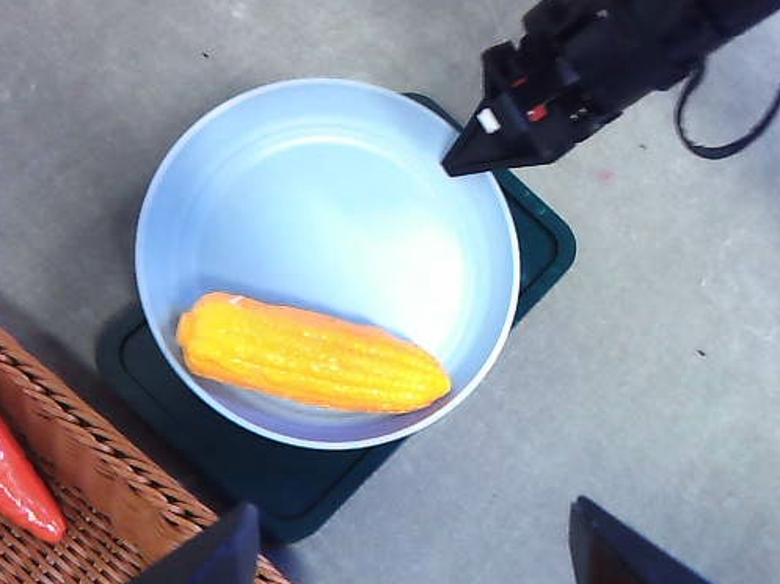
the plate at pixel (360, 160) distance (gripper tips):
35.1cm
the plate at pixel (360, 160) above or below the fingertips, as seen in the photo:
above
